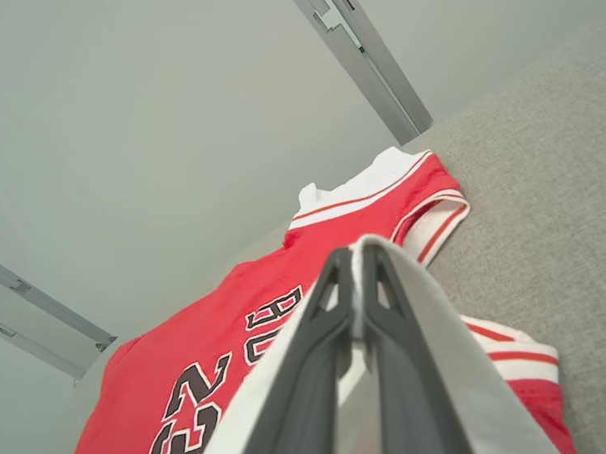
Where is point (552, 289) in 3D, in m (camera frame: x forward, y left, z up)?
(0.173, -0.114, -0.029)

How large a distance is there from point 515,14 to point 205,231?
0.649 metres

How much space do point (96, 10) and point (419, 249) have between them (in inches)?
22.35

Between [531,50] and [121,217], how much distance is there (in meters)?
0.772

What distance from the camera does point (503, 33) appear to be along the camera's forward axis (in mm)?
546

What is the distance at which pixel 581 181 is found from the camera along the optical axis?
0.658 ft

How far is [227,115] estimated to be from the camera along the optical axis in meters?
0.651

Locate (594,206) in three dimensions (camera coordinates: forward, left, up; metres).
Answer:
(0.184, -0.144, 0.010)

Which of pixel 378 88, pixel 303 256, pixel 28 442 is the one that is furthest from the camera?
pixel 28 442

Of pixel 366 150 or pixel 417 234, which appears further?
pixel 366 150

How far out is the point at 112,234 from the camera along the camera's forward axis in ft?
2.785

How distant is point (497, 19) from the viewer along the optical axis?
53.7 centimetres

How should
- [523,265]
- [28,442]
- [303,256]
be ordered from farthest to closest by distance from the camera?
[28,442] > [303,256] > [523,265]

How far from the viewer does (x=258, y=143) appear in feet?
2.236

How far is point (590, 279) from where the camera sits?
164 mm

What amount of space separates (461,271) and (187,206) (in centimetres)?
64.6

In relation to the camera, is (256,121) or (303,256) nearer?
(303,256)

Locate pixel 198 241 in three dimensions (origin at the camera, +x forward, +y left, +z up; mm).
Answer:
(843, 212, -31)

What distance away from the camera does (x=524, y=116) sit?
277 mm

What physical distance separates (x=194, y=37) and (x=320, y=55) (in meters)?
0.177

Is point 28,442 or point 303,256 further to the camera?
point 28,442

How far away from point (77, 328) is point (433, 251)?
3.514 ft

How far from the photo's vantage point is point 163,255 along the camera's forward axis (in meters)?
0.878
